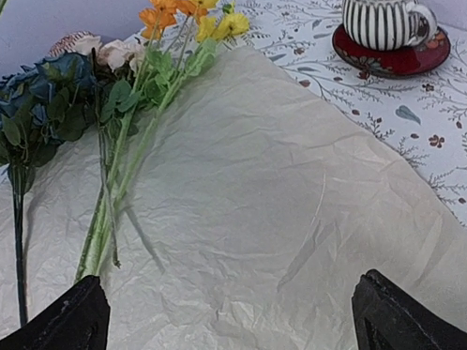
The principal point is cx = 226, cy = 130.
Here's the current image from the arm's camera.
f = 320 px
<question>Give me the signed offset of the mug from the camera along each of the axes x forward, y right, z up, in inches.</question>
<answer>12.3, 6.8, 5.3</answer>
